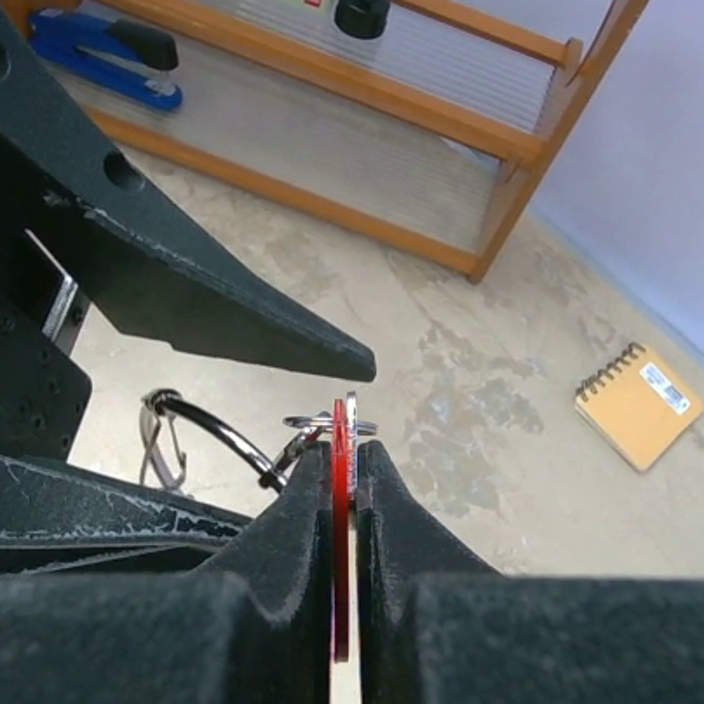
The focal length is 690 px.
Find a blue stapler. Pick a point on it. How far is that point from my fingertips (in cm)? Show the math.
Where the fingertips would meet: pixel (346, 453), depth ≈ 15.0 cm
Blue stapler: pixel (124, 56), depth ≈ 62.5 cm
Ahead = object depth − fingertip depth = 62.5 − 15.0 = 47.5 cm
Right of the fingertips ≈ -20.8 cm
Down from the fingertips ≈ -31.4 cm
Distance = √(ahead² + right² + down²) = √(47.5² + (-20.8)² + (-31.4)²) = 60.6 cm
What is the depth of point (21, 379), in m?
0.163
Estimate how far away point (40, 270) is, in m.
0.178
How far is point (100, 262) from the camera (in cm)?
15.8
